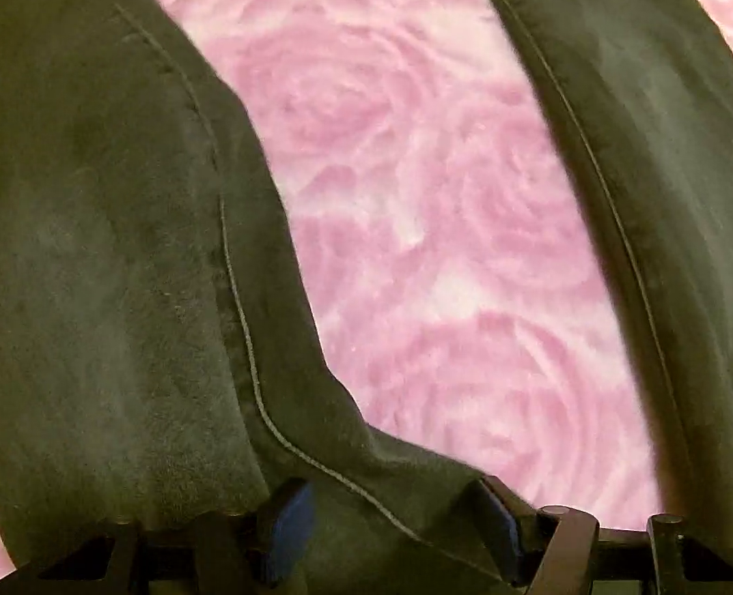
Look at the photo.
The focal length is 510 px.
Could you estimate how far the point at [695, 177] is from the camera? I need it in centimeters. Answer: Approximately 19.2 centimeters.
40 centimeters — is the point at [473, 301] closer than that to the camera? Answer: Yes.
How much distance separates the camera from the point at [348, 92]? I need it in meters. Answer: Approximately 0.175 meters.
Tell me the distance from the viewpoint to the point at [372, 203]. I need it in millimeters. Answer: Approximately 161 millimeters.
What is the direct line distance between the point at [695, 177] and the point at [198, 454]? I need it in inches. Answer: Approximately 8.9 inches.
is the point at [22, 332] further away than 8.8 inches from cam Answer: No.
